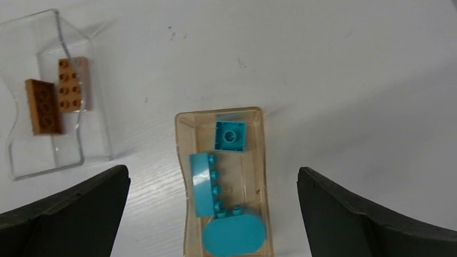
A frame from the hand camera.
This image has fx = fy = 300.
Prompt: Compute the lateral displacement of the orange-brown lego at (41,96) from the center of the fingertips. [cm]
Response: Left 20.4 centimeters

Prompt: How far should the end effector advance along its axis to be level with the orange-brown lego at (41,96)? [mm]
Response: 168 millimeters

